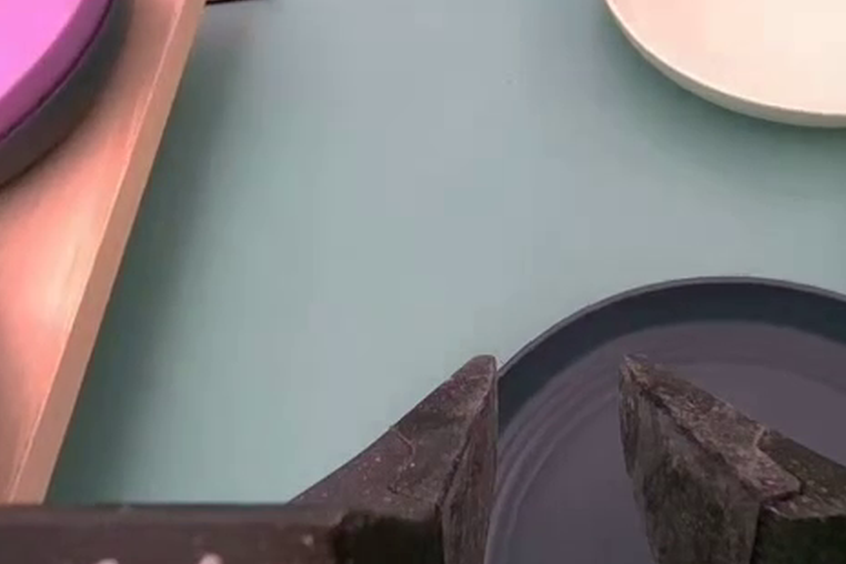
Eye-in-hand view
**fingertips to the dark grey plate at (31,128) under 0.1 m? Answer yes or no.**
no

